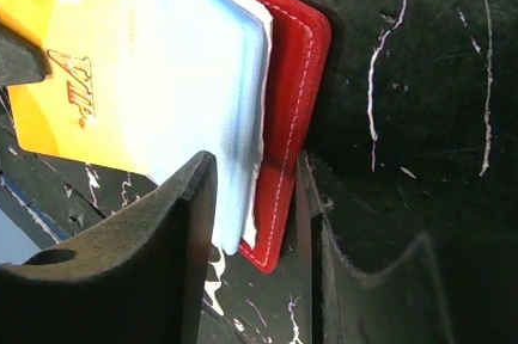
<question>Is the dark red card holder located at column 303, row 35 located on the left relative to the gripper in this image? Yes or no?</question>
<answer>no</answer>
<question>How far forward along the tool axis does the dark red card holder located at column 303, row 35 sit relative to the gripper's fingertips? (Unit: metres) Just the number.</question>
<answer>0.012</answer>
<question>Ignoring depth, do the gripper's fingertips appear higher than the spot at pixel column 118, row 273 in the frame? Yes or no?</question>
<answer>yes</answer>
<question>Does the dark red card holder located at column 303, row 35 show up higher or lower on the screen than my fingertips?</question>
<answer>higher</answer>
